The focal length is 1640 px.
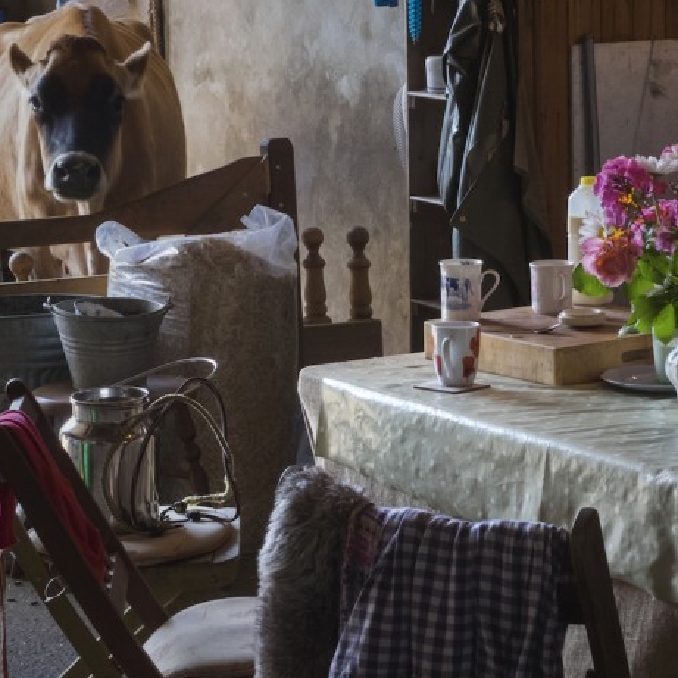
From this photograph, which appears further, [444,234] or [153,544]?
[444,234]

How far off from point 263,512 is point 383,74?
2.06m

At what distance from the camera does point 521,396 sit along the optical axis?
11.4 ft

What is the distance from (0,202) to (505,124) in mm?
2995

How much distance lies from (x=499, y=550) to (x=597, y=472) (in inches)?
33.7

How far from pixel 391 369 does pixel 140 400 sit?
58cm

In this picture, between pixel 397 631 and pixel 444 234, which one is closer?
pixel 397 631

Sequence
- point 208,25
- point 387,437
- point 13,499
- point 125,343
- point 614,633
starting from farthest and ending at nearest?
point 208,25, point 125,343, point 387,437, point 13,499, point 614,633

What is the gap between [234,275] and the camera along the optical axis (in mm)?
5262

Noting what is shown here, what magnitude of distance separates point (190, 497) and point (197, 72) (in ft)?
15.0

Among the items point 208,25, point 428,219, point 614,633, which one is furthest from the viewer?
point 208,25

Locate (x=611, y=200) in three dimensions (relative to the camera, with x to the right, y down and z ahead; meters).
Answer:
(0.54, -0.27, 3.22)

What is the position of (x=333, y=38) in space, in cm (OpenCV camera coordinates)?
(-2, -125, 690)

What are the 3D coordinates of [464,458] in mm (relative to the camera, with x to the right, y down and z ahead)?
(255, 243, 3321)

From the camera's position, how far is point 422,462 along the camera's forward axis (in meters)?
3.44

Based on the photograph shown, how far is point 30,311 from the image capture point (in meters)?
5.46

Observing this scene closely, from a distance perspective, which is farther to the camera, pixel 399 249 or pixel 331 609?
pixel 399 249

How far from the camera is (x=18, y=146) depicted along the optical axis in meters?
7.01

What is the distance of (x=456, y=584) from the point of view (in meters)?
2.20

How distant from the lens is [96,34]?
6912 mm

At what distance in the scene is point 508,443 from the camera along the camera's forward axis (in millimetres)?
3201

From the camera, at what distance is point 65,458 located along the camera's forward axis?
323 centimetres

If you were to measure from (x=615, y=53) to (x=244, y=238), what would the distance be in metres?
1.40
